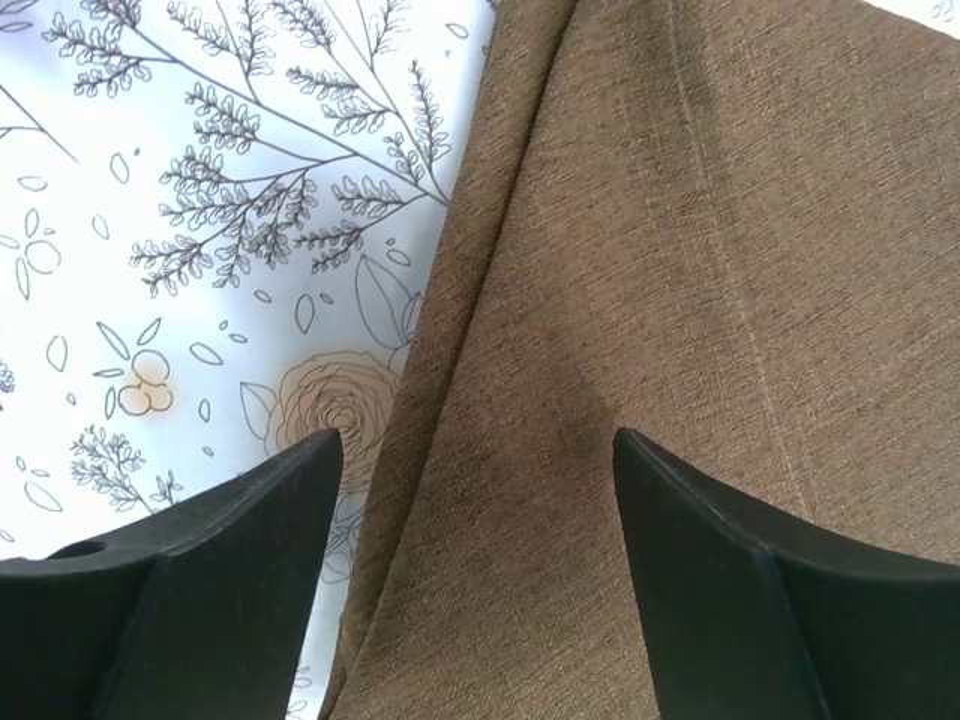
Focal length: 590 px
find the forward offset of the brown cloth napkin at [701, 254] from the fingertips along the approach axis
Roughly 1.7in ahead of the tips.

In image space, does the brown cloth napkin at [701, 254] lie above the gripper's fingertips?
Yes.

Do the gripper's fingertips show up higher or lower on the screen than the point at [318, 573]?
The gripper's fingertips are higher in the frame.

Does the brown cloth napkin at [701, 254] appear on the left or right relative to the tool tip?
Right!

